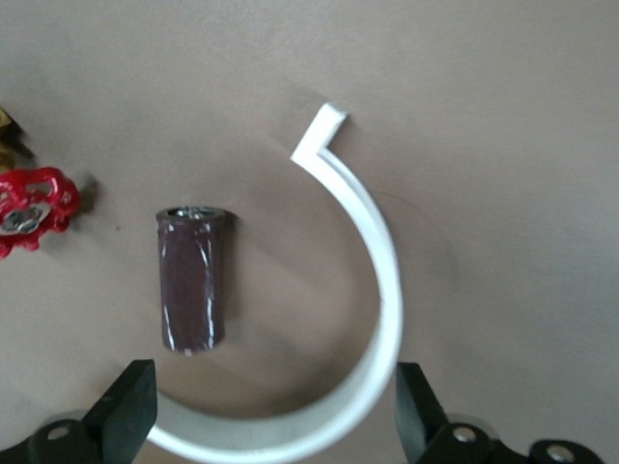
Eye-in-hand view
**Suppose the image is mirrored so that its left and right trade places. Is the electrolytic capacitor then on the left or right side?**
right

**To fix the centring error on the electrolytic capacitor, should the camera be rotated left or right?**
left

